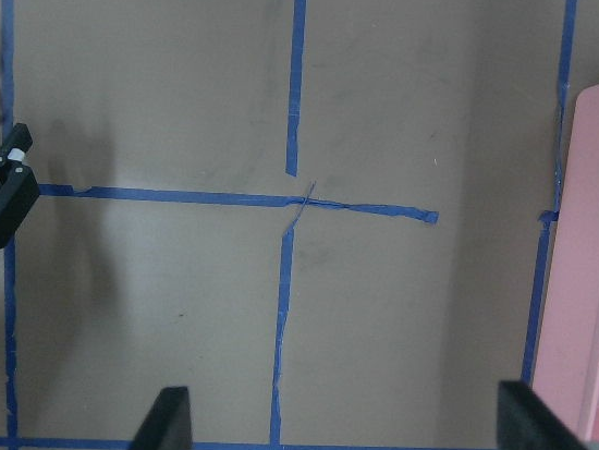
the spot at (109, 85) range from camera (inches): 16.7
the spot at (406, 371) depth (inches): 18.8
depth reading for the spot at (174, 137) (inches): 17.0
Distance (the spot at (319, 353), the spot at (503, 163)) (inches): 9.4
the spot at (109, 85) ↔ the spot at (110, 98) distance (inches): 0.4
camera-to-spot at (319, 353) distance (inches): 18.6
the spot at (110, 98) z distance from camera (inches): 16.7
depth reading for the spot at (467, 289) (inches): 18.4
